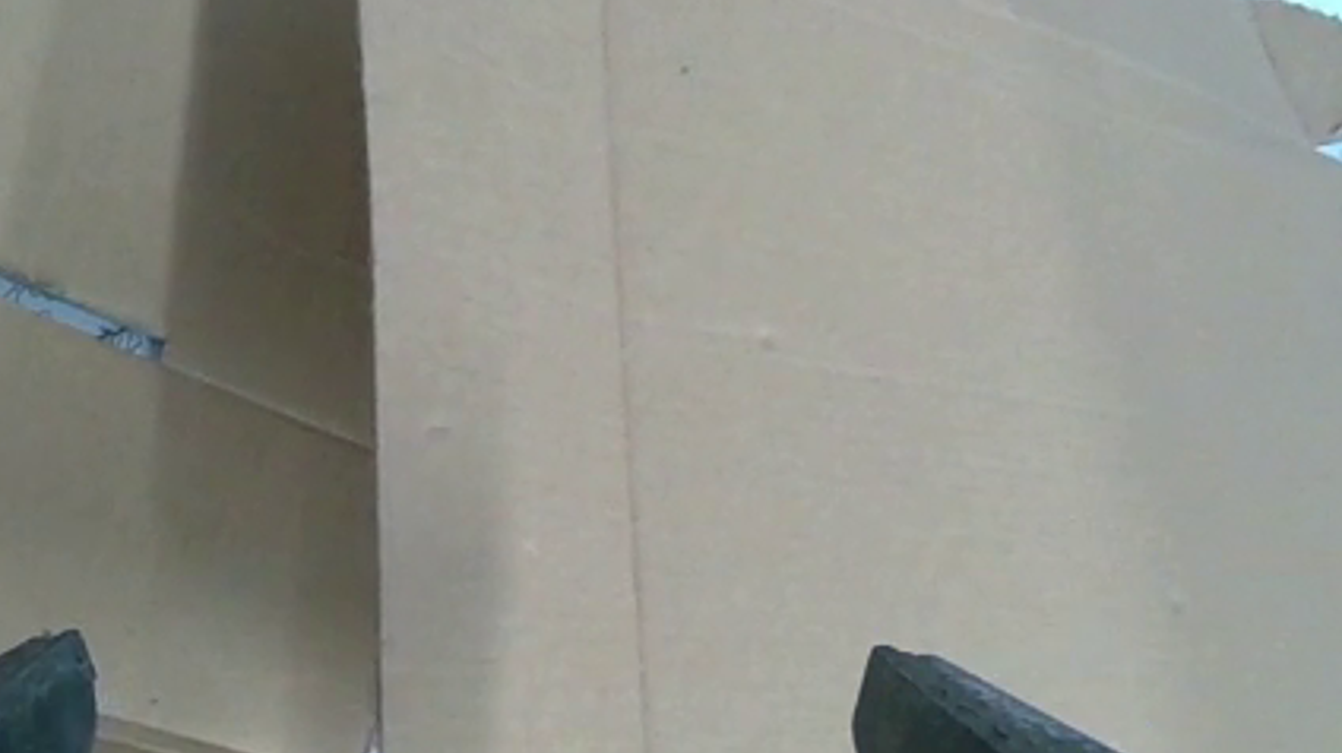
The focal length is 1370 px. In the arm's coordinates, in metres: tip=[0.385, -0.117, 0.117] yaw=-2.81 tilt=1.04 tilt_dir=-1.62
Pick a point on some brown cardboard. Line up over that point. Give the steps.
Brown cardboard: pixel (909, 327)
Going straight down, the gripper lands at: (173, 648)
Error right in the image ≈ 0.133 m
Error up in the image ≈ 0.062 m
Image right, in the arm's axes = (cos(yaw), sin(yaw)) = (cos(-2.81), sin(-2.81)) = (-0.946, -0.326)
Image up, in the arm's axes = (-sin(yaw), cos(yaw)) = (0.326, -0.946)
Move = error right × image right + error up × image up = 0.133 × (-0.946, -0.326) + 0.062 × (0.326, -0.946) = (-0.106, -0.102) m
New position = tip + move = (0.385, -0.117) + (-0.106, -0.102) = (0.279, -0.219) m
Length of the move = √((-0.106)² + (-0.102)²) = 0.147 m
Lined up before the move (within 0.02 m)? 0.147 ≥ 0.02, so no
